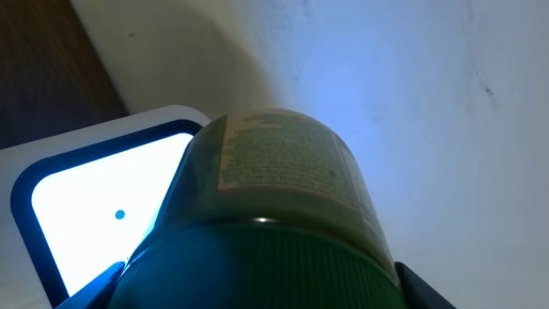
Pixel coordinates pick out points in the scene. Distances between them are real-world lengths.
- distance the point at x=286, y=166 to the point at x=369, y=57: 4.0 in
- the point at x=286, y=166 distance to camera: 3.3 in
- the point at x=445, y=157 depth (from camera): 6.6 in
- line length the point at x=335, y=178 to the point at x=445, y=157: 4.0 in
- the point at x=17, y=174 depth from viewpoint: 4.7 in
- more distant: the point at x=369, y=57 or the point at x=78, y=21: the point at x=78, y=21
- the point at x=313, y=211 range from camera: 2.9 in
